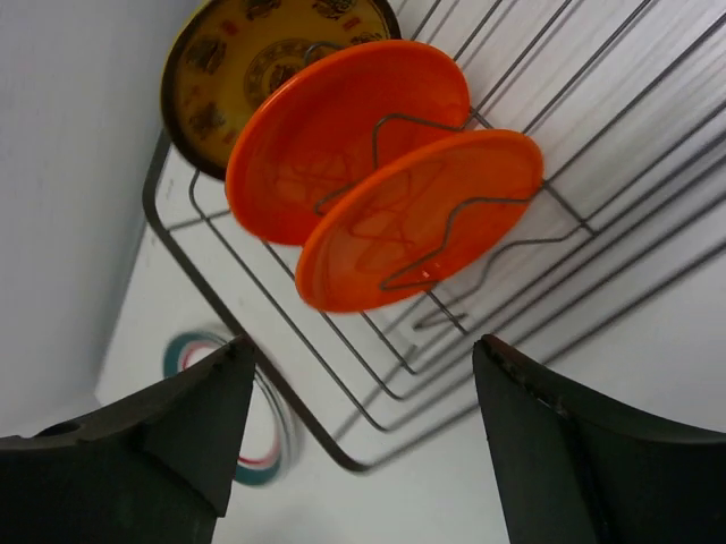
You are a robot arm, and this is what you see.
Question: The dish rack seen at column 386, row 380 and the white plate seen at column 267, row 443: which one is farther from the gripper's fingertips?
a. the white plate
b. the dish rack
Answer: a

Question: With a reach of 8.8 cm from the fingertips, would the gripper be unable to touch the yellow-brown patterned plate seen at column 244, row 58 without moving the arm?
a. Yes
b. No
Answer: a

